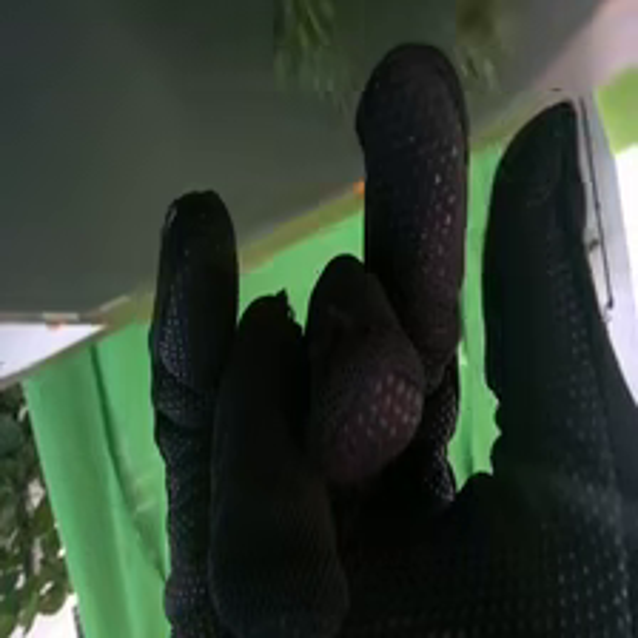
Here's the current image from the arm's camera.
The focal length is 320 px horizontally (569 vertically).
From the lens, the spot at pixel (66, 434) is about 46.0 inches away.
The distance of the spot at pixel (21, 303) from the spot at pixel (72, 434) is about 48.0 inches.
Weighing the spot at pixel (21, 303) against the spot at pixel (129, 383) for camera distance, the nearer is the spot at pixel (21, 303).
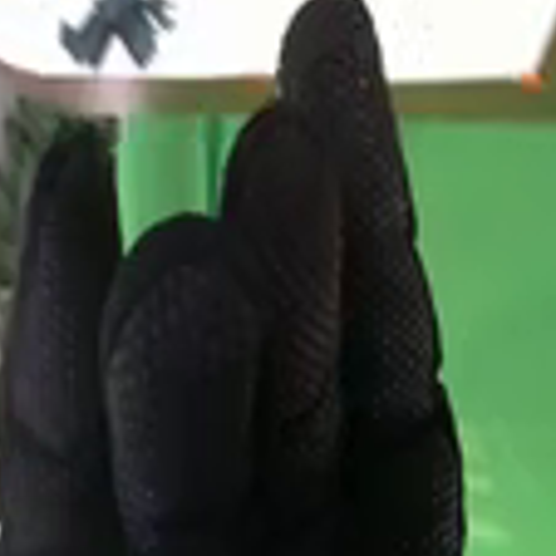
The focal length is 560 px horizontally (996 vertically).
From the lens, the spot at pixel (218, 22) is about 10.6 inches away.
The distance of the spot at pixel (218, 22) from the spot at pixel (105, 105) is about 5.8 inches.
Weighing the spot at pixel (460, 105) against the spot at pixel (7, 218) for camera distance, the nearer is the spot at pixel (460, 105).
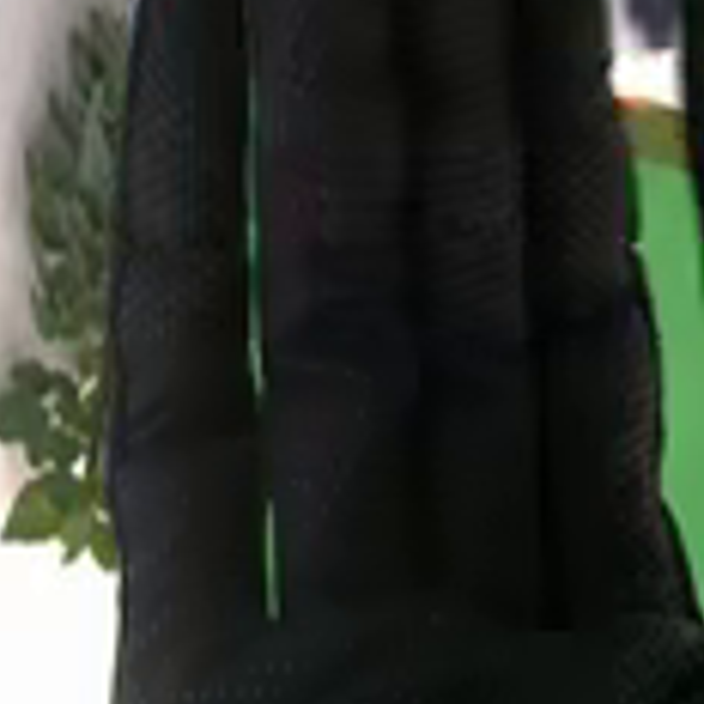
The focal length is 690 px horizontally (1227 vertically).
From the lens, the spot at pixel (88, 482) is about 115.8 inches away.
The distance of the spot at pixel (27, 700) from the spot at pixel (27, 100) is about 57.2 inches.
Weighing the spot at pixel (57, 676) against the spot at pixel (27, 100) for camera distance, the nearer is the spot at pixel (27, 100).
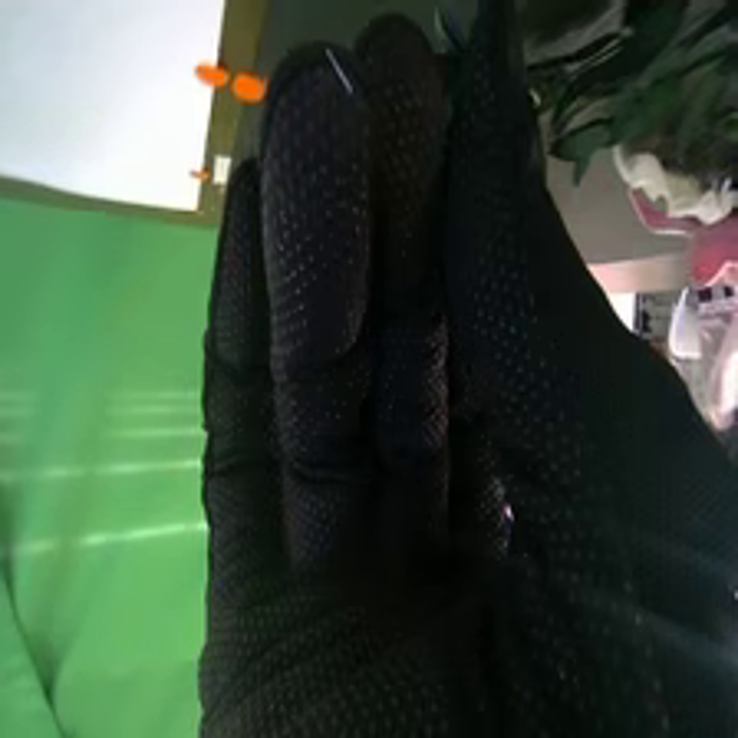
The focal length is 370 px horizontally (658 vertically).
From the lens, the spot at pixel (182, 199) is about 11.7 inches away.
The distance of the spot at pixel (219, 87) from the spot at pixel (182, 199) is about 6.4 inches.
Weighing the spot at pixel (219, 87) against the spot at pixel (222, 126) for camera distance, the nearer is the spot at pixel (219, 87).
